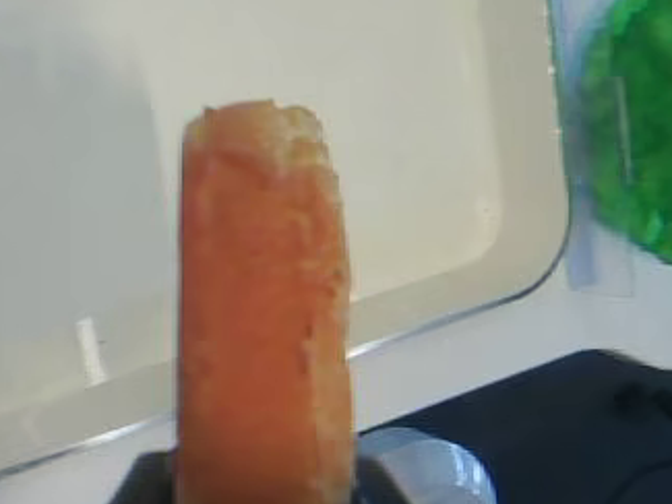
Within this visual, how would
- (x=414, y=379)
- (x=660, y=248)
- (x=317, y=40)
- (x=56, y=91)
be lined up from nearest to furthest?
1. (x=56, y=91)
2. (x=317, y=40)
3. (x=414, y=379)
4. (x=660, y=248)

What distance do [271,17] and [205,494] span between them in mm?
248

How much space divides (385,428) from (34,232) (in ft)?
0.496

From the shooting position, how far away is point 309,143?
0.106m

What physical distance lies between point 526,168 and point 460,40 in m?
0.051

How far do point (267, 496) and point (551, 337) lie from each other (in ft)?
1.026

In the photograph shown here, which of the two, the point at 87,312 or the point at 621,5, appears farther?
the point at 621,5

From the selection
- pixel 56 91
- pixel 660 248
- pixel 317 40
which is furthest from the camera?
pixel 660 248

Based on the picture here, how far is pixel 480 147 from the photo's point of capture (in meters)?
0.367

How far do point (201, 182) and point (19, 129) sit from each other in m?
0.200

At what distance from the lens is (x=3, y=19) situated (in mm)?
280

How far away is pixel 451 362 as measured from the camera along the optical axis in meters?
0.370

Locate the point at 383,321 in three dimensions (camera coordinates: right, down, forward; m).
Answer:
(0.016, 0.023, 0.339)

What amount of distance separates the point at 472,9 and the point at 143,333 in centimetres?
16.0

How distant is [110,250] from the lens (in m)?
0.302

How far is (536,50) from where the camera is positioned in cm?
35.0

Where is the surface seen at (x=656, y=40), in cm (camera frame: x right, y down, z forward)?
(11.0, -7.3, 36.4)

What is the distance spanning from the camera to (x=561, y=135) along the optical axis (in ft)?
1.161

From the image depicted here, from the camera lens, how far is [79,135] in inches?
11.59

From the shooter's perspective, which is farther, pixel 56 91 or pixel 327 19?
pixel 327 19

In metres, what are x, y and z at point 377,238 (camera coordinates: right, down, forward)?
(0.014, -0.005, 0.349)

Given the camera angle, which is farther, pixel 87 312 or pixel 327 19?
pixel 327 19

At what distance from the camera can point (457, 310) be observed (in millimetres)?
346
